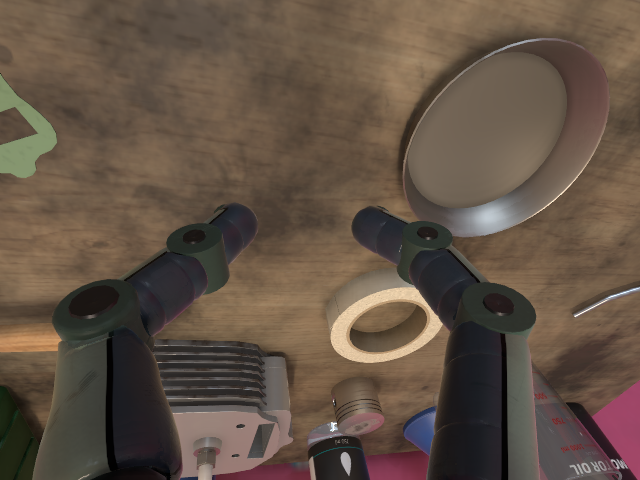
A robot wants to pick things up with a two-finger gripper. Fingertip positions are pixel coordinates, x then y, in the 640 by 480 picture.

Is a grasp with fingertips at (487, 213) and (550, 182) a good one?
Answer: No

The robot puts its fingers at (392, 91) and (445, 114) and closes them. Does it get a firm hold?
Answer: Yes

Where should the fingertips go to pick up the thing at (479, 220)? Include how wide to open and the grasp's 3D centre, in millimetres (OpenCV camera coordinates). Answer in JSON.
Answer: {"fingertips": [[545, 83], [591, 35]], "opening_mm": 34, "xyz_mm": [156, -113, 230]}

